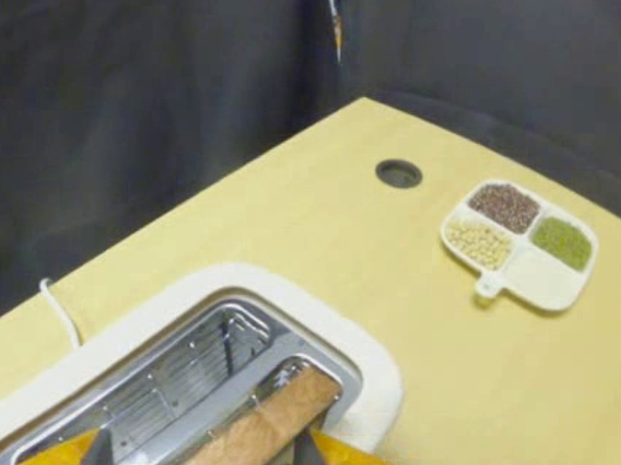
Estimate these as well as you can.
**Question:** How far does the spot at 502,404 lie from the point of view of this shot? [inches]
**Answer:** Approx. 13.0 inches

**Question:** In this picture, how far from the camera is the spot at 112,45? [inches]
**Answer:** Approx. 22.2 inches

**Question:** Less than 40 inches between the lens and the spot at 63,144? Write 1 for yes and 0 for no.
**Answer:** 1

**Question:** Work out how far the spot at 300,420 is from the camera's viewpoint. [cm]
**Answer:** Approx. 12.7 centimetres

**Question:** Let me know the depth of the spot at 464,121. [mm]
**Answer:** Approx. 677 millimetres

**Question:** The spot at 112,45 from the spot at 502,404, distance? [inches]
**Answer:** Approx. 25.7 inches

